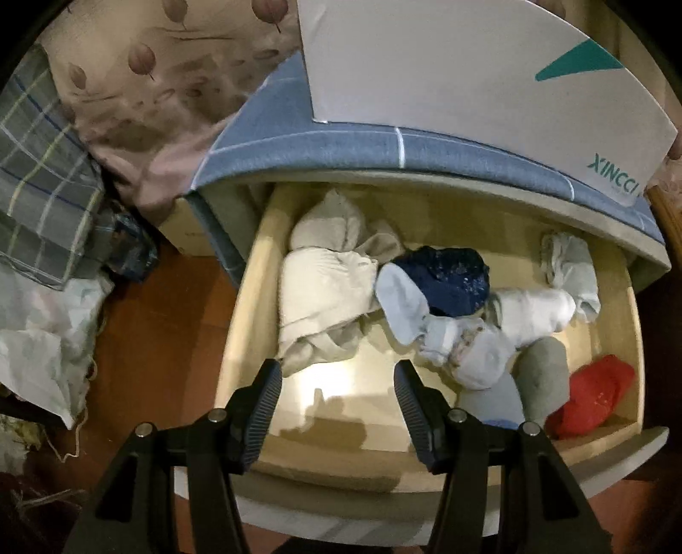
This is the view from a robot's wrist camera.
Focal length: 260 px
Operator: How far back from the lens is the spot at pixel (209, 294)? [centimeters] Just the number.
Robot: 60.9
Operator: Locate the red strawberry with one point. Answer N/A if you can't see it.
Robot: N/A
